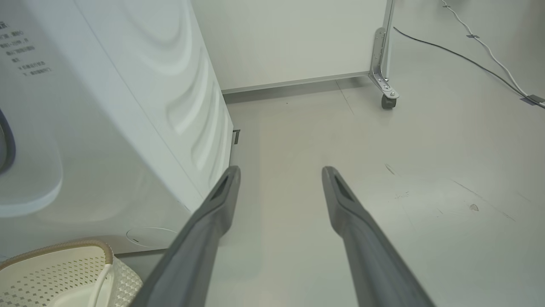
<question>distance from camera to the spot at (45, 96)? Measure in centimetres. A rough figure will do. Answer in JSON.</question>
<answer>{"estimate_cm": 20}</answer>
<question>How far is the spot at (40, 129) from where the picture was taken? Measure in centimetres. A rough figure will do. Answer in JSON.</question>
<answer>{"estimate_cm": 24}</answer>
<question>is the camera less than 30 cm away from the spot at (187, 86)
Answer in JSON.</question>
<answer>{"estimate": false}</answer>
